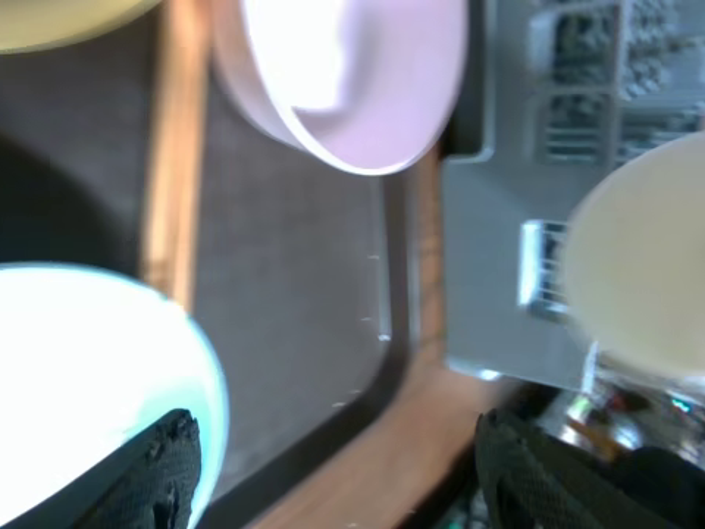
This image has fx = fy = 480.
By my estimate, point (607, 30) is 22.6 centimeters from the camera.
The camera is separated from point (463, 191) by 30.5 centimeters.
Between point (464, 187) and point (439, 121), the lens is nearest to point (439, 121).
Point (281, 103) sits 15.0 centimeters from the camera.
From where the picture was taken, point (404, 53) is about 22.4 centimeters away.
In the real scene, point (464, 187) and point (439, 121) are separated by 9.8 centimeters, point to point.
